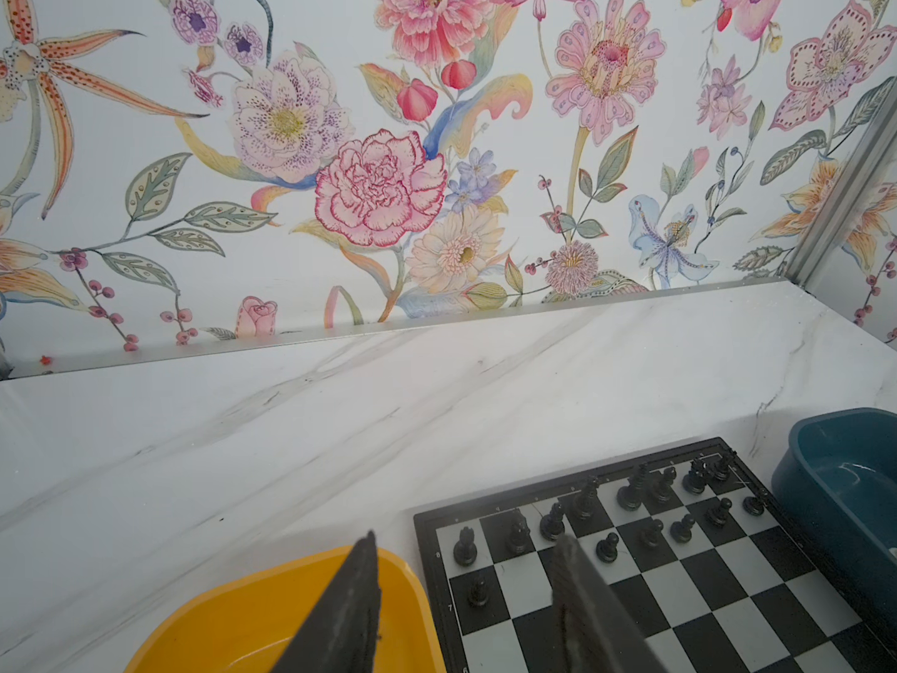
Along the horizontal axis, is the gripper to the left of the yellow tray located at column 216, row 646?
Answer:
No.
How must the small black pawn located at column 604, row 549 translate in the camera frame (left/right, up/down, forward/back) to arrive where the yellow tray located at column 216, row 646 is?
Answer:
26.0 centimeters left, 2.1 centimeters down, 6.8 centimeters back.
